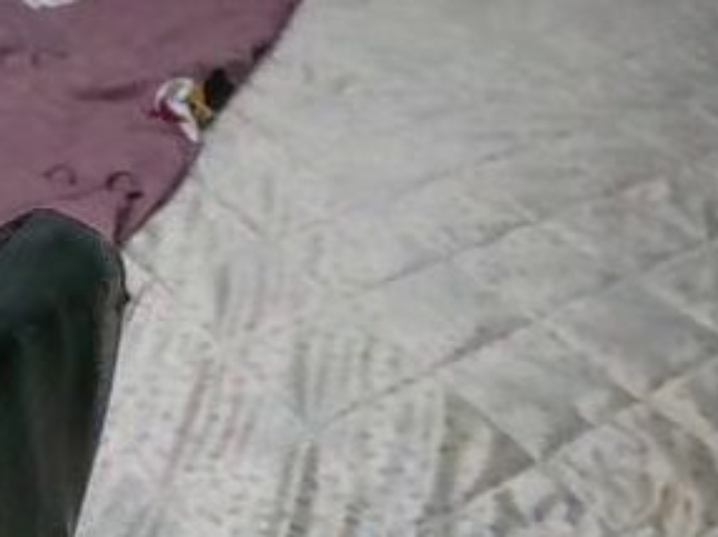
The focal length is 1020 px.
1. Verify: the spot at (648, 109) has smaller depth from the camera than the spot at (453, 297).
no
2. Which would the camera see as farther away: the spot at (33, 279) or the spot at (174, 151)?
spot at (174, 151)
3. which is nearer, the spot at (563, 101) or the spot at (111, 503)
spot at (111, 503)
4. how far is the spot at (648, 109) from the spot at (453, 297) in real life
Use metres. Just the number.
0.376
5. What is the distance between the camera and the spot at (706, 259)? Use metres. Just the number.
0.793
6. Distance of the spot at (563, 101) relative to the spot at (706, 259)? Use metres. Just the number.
0.273
